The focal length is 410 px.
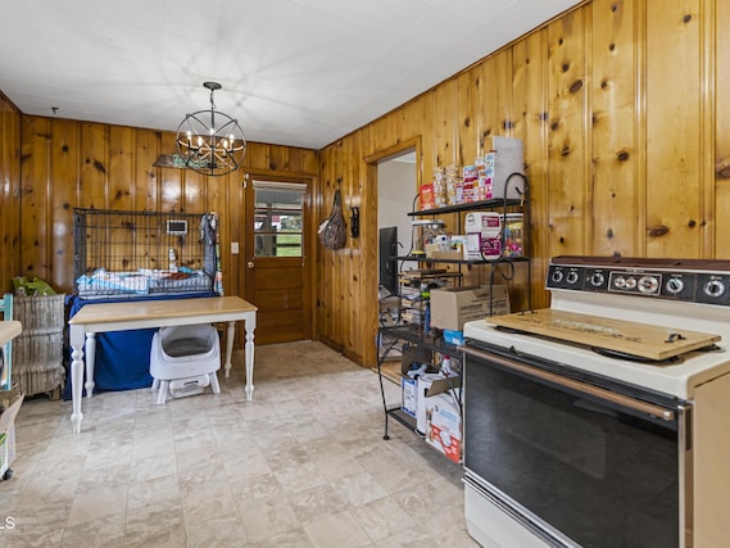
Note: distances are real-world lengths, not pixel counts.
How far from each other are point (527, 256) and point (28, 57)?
3.31 meters

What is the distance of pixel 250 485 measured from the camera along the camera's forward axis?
202 centimetres

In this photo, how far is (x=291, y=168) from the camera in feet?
15.9

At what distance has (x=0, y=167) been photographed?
125 inches

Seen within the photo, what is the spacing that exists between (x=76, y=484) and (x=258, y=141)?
3644mm

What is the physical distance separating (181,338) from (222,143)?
1.70 meters

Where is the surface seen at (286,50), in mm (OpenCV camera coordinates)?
(-482, -1368, 2488)

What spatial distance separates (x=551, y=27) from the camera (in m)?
2.18

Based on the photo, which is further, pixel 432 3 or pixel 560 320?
pixel 432 3

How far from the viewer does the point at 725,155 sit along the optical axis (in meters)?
1.56

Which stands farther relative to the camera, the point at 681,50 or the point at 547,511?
the point at 681,50

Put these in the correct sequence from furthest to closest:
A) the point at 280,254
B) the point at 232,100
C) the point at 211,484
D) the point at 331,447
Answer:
the point at 280,254 → the point at 232,100 → the point at 331,447 → the point at 211,484

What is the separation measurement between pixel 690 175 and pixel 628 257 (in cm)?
39

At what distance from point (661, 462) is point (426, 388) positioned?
1244 mm

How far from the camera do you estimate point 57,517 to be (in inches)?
69.0

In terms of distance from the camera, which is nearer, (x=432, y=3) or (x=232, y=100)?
(x=432, y=3)

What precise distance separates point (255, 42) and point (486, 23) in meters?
1.31

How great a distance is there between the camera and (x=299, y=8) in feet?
6.75

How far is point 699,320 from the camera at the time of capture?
1.40 m

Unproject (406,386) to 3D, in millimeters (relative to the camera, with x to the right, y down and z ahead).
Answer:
(252, 699, 2526)

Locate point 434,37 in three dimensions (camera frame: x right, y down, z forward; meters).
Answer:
(0.40, -1.35, 2.35)

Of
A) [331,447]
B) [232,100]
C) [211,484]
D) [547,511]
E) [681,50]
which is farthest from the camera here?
[232,100]

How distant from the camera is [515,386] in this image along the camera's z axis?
1476 mm
